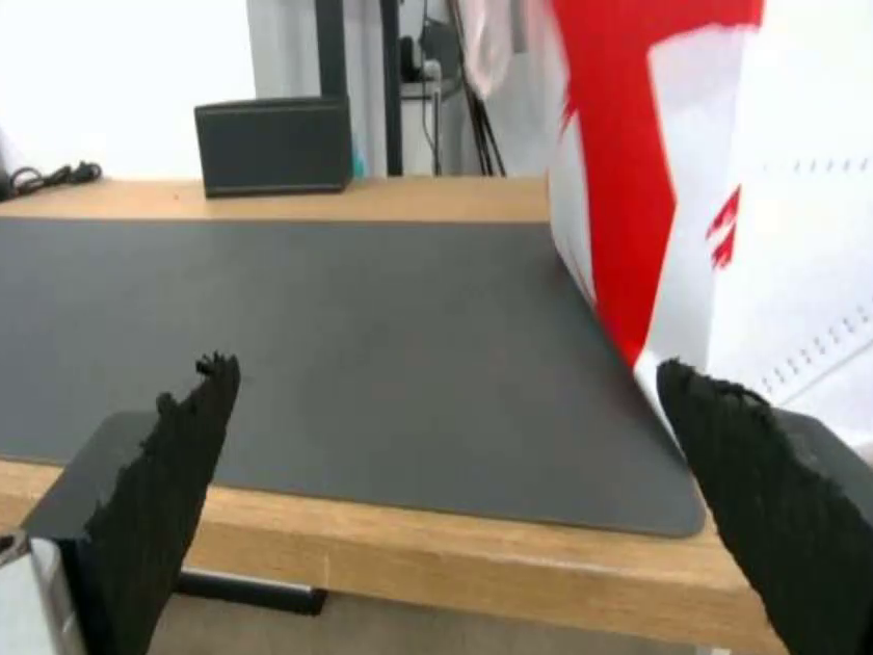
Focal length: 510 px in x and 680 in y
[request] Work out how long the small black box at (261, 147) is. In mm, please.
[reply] 210
